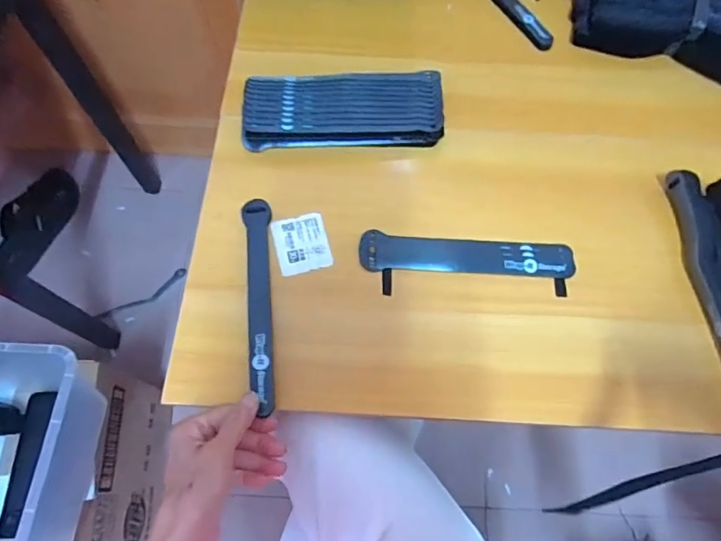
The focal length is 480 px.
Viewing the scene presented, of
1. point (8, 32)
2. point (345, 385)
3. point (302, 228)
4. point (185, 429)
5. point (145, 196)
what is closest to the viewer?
point (185, 429)

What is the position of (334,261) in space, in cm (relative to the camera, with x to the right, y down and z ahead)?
(-2.4, -0.9, 45.1)

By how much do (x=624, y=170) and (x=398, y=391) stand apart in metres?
0.333

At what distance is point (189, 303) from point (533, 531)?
725mm

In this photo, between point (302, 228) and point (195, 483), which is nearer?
point (195, 483)

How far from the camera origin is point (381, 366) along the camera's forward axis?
0.429 m

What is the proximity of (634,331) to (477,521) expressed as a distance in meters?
0.546

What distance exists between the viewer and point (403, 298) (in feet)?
1.444

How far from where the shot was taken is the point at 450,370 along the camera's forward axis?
43.1cm

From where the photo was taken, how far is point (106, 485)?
64.1cm

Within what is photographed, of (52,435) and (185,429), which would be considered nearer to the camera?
(185,429)

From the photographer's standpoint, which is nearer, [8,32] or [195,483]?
[195,483]

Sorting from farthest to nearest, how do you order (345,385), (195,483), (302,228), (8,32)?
(8,32) → (302,228) → (345,385) → (195,483)

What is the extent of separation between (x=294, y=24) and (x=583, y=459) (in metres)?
0.830

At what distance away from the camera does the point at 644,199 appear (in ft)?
1.616

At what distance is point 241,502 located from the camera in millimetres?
738

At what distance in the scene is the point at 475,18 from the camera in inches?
23.05

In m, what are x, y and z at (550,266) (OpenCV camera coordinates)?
(0.178, -0.003, 0.450)

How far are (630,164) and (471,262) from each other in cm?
21.1

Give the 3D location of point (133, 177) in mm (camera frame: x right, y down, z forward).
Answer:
(-483, -198, 1020)

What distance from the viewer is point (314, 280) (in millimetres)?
443

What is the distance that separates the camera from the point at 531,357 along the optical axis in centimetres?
42.2

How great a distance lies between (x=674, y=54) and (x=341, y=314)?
500 mm
